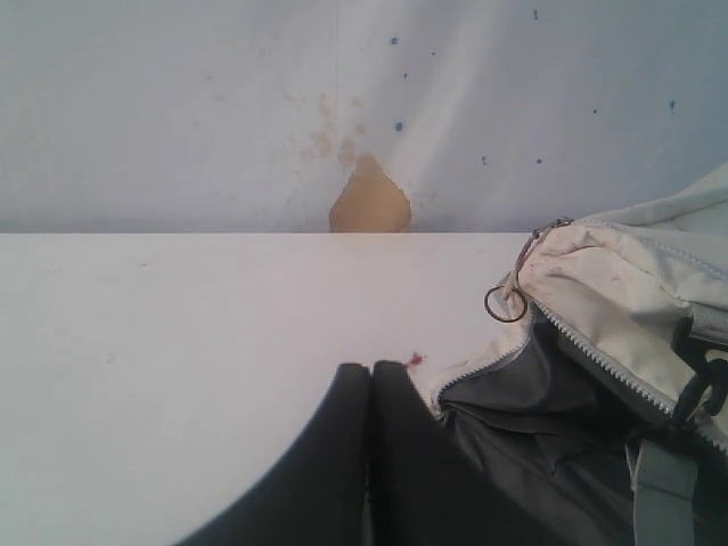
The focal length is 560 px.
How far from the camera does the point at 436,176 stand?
757 millimetres

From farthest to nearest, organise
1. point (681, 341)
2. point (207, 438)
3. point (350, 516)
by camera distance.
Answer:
point (207, 438) > point (681, 341) > point (350, 516)

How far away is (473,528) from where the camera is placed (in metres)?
0.064

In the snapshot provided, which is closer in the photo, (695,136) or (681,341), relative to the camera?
(681,341)

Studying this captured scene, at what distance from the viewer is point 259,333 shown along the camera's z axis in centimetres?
54.0

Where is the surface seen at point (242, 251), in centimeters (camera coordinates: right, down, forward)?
(-15.4, -2.7, 70.6)

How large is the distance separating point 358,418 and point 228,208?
73.0 cm

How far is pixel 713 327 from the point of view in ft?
0.913

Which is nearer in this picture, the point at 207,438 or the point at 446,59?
the point at 207,438

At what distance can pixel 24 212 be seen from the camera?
31.27 inches

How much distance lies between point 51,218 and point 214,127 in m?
0.279

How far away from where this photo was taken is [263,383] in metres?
0.473

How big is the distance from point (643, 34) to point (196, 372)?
24.82 inches

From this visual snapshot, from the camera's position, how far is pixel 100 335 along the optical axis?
1.759 feet

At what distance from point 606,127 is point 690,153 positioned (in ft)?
0.396

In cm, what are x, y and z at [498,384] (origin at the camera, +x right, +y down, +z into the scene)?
(8.9, 7.4, 37.6)

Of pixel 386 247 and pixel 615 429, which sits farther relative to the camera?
pixel 386 247

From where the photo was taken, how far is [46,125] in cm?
73.3

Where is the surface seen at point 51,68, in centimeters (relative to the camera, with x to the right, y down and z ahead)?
(-39.1, -25.6, 69.8)

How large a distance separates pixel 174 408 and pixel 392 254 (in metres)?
0.342

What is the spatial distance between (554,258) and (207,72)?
0.529 metres

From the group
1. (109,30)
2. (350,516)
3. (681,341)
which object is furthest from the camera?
(109,30)

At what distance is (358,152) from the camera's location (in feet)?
2.440
